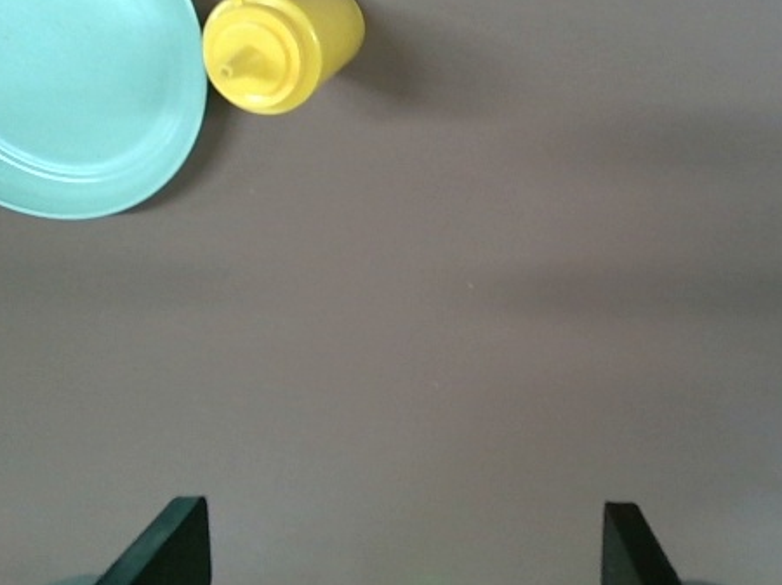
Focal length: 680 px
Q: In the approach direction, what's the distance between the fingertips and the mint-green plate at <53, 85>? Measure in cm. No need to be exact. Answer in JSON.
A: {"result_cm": 26}
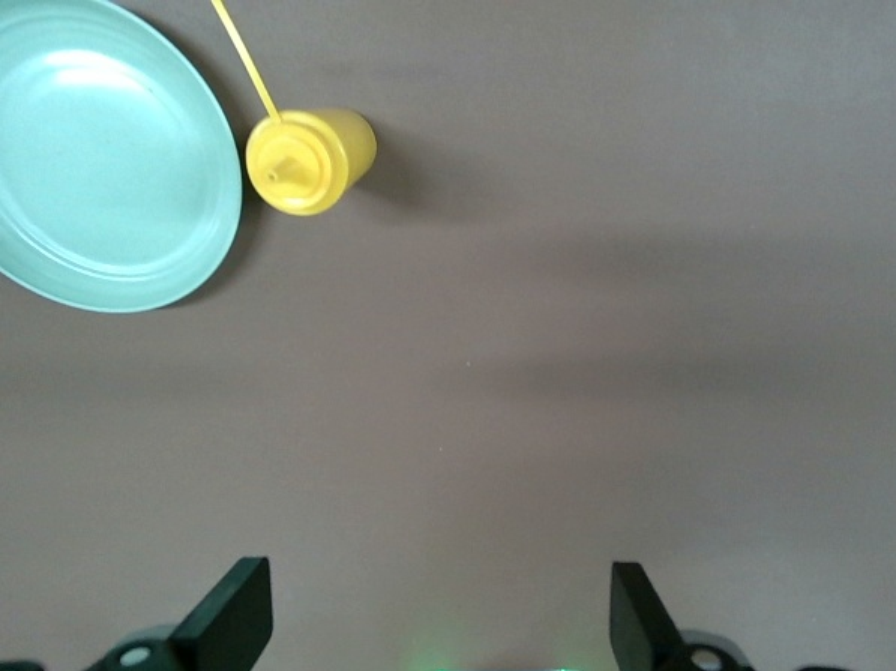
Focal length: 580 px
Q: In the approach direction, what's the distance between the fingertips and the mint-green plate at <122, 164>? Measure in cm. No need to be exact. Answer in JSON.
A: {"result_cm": 25}
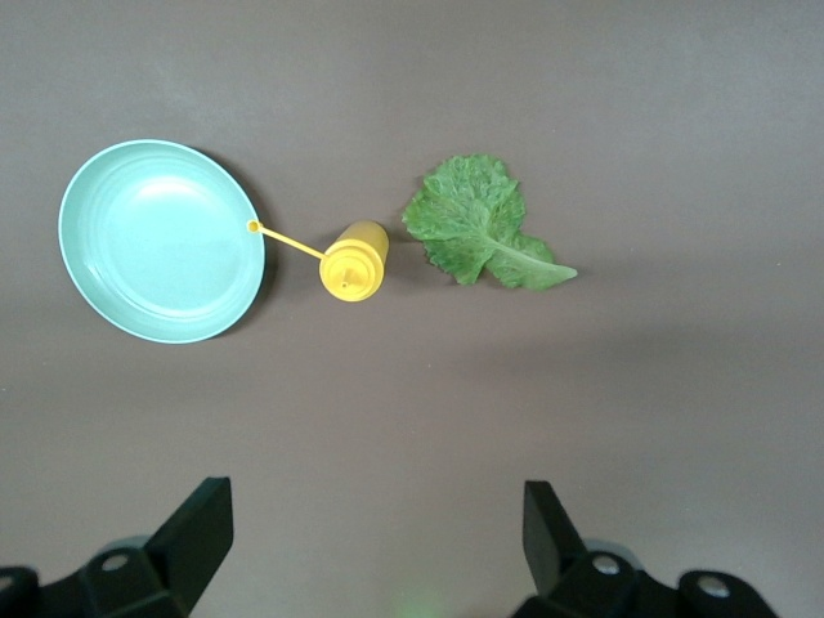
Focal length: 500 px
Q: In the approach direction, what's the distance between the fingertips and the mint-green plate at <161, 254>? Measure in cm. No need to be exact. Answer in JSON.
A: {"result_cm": 35}
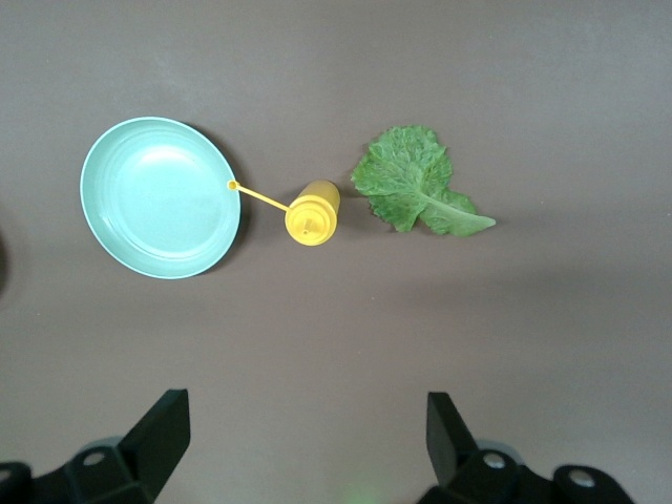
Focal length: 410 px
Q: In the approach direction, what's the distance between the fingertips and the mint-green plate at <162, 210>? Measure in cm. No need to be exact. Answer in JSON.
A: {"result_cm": 37}
